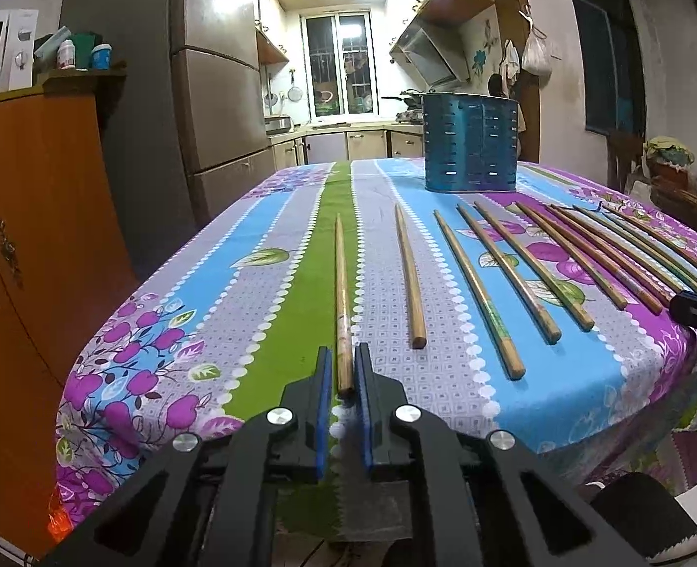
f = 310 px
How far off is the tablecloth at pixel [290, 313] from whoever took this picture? 17.2 cm, roughly.
